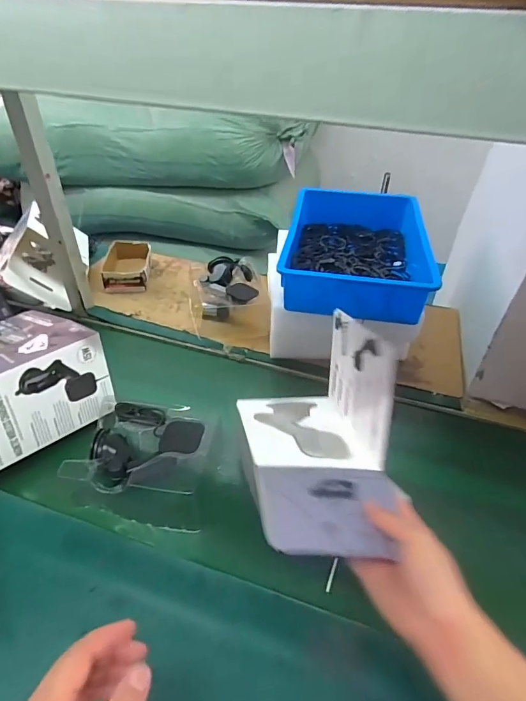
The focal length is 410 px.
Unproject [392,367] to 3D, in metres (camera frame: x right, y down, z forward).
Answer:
(0.142, 0.018, 0.443)

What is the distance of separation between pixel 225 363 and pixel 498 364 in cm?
53.8

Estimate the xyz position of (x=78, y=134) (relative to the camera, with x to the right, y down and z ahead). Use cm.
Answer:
(-75.0, -87.7, 164.6)

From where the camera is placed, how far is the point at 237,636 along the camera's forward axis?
1.557ft

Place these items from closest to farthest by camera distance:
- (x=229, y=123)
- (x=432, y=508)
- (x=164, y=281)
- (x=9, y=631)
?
(x=9, y=631) → (x=432, y=508) → (x=164, y=281) → (x=229, y=123)

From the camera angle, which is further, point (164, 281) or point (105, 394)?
point (164, 281)

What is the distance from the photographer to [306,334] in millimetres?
778

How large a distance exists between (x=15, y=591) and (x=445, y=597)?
49.9 centimetres

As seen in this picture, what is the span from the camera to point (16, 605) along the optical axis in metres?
0.494

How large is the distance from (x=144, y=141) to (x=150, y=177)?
159mm

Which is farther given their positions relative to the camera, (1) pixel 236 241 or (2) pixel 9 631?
(1) pixel 236 241

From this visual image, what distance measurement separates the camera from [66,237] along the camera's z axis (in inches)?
32.48

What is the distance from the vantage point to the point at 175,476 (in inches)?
22.43

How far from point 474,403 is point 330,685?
53.1 cm

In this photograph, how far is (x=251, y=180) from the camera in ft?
5.423

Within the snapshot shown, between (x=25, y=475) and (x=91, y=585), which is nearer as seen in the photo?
(x=91, y=585)

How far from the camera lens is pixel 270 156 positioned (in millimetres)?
1589

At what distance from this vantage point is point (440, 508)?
31.85 inches

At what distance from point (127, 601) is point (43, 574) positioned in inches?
4.75

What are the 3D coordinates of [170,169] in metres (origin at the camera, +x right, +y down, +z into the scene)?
(-0.393, -0.767, 1.717)

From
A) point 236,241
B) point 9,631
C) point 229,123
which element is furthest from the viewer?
point 236,241

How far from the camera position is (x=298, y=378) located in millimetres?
808

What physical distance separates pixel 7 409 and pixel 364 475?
48.9 cm
